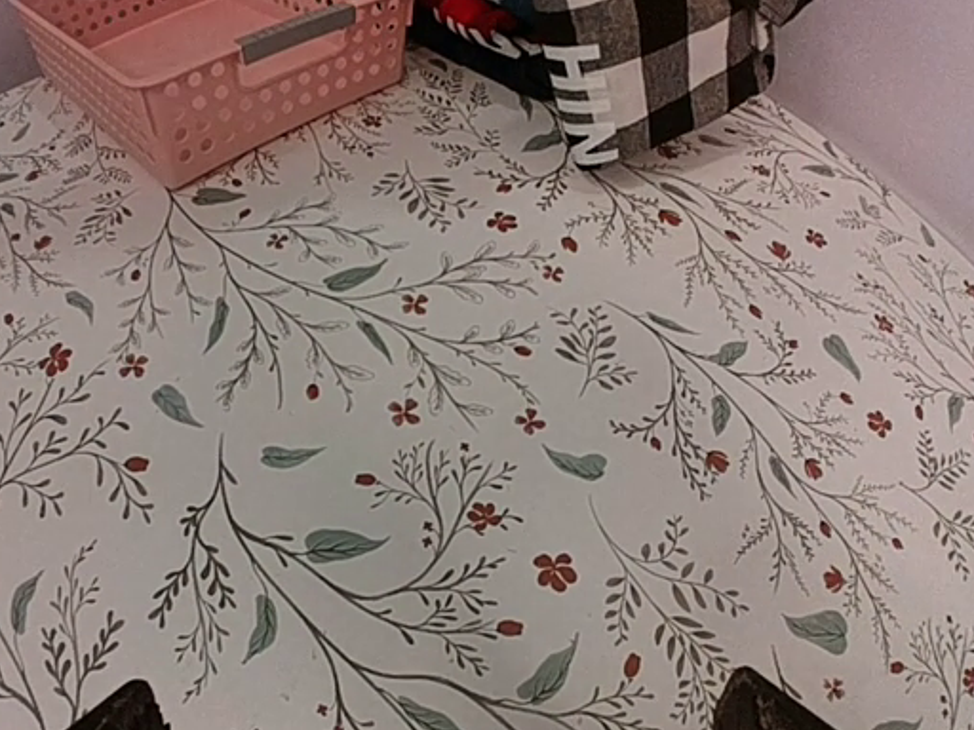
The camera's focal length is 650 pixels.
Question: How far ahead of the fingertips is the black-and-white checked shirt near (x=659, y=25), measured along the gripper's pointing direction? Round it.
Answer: 0.29 metres

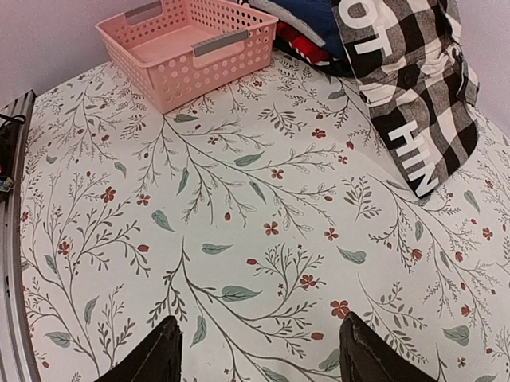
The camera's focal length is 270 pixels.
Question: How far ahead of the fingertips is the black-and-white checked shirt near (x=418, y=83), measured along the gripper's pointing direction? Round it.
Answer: 0.20 metres

